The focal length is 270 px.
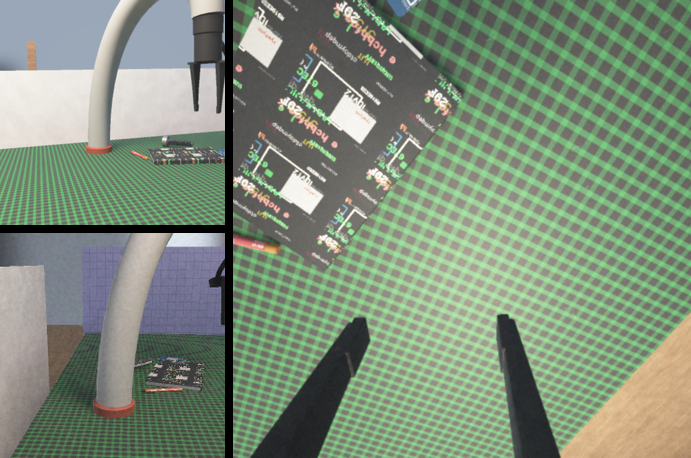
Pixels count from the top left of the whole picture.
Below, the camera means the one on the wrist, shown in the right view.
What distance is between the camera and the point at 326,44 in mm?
200

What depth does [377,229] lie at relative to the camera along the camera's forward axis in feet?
0.858

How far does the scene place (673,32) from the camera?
194 mm

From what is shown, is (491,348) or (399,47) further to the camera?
(491,348)

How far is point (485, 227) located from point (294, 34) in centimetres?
20.7

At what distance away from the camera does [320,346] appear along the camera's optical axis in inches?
12.41

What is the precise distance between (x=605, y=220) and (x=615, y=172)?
46mm

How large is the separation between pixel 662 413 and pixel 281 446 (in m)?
1.923

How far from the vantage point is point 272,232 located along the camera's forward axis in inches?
10.04

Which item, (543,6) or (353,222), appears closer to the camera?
(543,6)

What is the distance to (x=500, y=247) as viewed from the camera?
10.35 inches

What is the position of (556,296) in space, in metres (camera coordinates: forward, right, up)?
(0.280, 0.103, -0.073)

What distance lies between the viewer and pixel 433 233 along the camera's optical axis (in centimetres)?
26.1

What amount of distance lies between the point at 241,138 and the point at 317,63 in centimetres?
8.8

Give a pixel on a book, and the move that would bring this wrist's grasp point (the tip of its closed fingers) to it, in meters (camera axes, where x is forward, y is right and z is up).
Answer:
(315,122), offset (0.106, -0.103, 0.126)

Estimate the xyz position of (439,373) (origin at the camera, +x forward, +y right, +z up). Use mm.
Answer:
(325, -26, -176)

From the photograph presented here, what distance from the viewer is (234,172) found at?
0.778 ft
